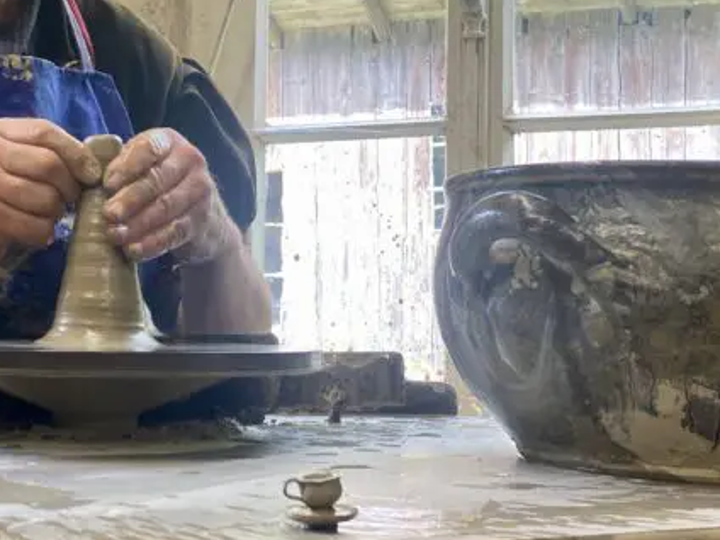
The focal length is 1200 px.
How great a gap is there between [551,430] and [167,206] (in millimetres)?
442

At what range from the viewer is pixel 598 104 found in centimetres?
197

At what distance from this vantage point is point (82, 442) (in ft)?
2.83

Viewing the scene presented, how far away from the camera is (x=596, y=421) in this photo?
72 centimetres

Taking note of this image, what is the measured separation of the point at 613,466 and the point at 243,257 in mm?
719

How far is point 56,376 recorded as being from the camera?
778 mm

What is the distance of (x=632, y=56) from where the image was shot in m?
1.95

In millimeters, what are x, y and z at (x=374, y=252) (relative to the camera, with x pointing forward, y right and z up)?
(2171, 25, 33)

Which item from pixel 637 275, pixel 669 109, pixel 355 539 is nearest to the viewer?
pixel 355 539

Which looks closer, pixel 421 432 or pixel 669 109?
pixel 421 432

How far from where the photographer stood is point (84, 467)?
0.73 meters

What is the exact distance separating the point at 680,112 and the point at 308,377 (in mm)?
1071

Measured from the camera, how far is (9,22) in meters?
1.46

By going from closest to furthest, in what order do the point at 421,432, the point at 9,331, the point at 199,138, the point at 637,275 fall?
the point at 637,275 < the point at 421,432 < the point at 9,331 < the point at 199,138

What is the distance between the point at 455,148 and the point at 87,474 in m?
1.43

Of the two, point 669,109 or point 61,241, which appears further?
point 669,109

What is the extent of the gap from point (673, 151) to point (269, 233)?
29.6 inches

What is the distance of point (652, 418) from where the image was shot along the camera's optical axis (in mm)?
696

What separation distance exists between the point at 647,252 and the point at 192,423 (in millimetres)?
426

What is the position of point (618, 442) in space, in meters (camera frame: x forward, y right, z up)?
(0.72, 0.15, -0.10)

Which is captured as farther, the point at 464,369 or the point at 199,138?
the point at 199,138

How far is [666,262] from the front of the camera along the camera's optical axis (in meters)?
0.68

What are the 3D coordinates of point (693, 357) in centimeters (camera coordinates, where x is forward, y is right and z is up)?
(68, 19, -5)
